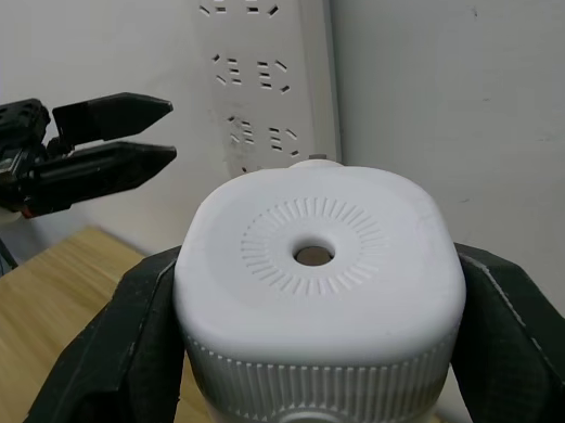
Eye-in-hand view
Let me know the depth of the mosquito repellent heater at (318,299). I need it in centimeters. Answer in a sentence.

That's 7.4 centimeters.

What's the z-distance of the surface at (552,348) from the camera? I need it in centimeters. Tell me briefly.

Around 6.1 centimeters.

camera to the surface at (504,327) distance pls
I need it in centimeters. Tell me briefly.

6.8 centimeters from the camera.

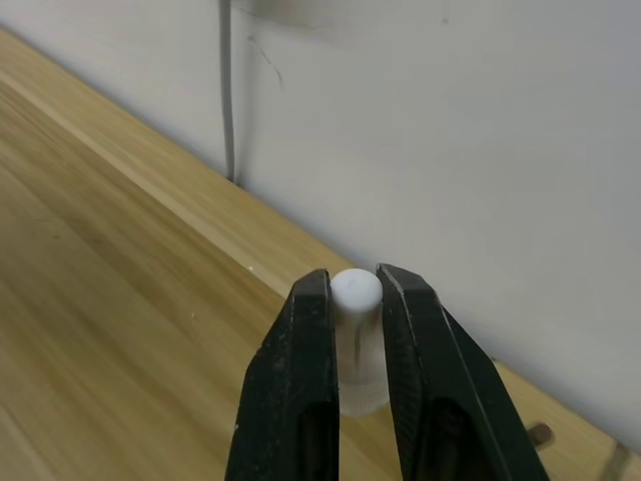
Let me know the depth of the surface at (200,204). I need it in centimeters. Answer in a sentence.

That's 29.0 centimeters.

What's the z-distance of the white cap at (355,294) from the camera? I need it in centimeters. Tell me briefly.

Around 9.1 centimeters.

camera to the surface at (216,340) distance pls
I need it in centimeters. Tell me briefly.

22.1 centimeters from the camera.

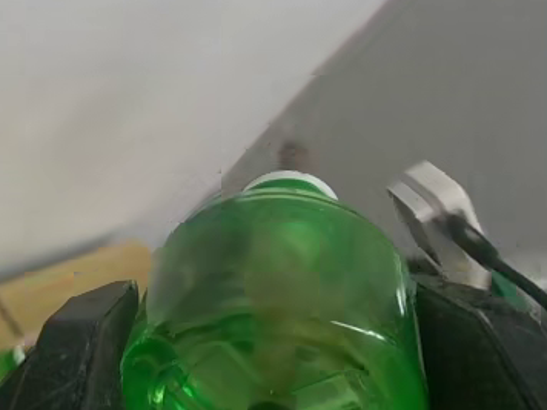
Let me know the depth of the translucent green liquid bottle at (271,341). I need it in centimeters. Answer in a sentence.

That's 7.8 centimeters.

What's the z-distance of the surface at (109,234) from the camera? I need it in centimeters. Tell me briefly.

Around 58.3 centimeters.

camera to the surface at (217,307) distance pls
I need it in centimeters. Tell me briefly.

7.9 centimeters from the camera.

